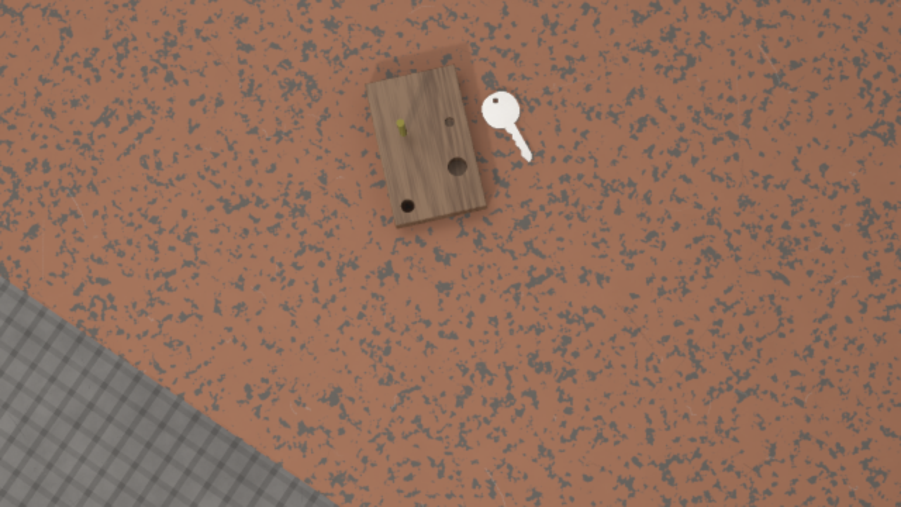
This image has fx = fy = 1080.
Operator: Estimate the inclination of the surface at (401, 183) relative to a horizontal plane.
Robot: 0°
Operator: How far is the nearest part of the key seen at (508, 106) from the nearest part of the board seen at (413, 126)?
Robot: 0.4 in
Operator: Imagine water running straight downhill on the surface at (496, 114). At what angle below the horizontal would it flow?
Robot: 0°
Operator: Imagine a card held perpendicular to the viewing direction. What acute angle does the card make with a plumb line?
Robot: 84°
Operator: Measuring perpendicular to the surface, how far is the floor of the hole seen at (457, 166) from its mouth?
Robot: 0.5 in
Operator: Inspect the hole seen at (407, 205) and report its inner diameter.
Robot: 0.3 in
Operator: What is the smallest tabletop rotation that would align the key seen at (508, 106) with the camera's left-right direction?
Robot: 61°
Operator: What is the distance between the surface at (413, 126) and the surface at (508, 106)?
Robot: 2.5 in
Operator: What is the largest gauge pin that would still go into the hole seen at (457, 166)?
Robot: 0.5 in
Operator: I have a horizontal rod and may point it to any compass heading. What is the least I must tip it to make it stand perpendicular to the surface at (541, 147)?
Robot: 90°
